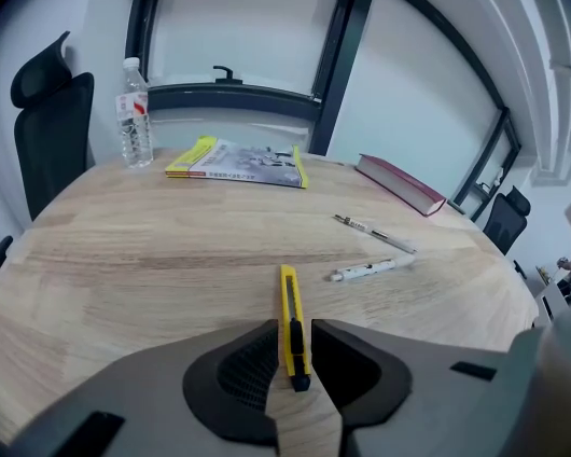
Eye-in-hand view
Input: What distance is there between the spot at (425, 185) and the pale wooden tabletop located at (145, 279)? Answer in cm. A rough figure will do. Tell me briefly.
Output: Estimated: 67 centimeters.
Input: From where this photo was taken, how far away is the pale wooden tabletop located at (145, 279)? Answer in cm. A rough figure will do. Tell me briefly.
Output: The pale wooden tabletop located at (145, 279) sits about 12 centimeters away.
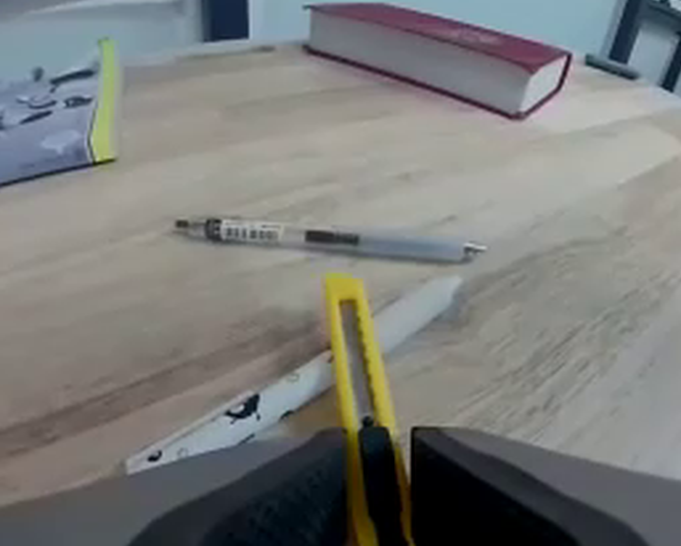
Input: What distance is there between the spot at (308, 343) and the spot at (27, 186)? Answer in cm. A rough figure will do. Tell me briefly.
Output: Estimated: 20 centimeters.
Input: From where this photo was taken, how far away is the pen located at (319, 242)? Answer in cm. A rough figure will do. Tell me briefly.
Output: The pen located at (319, 242) sits about 18 centimeters away.
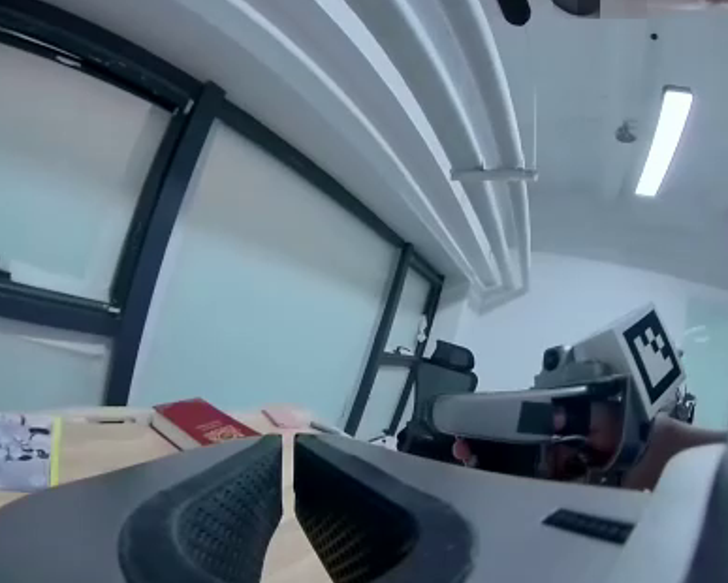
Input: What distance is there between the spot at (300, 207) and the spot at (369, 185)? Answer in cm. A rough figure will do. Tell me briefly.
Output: Estimated: 39 centimeters.
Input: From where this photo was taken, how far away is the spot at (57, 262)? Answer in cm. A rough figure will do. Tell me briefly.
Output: The spot at (57, 262) sits about 54 centimeters away.
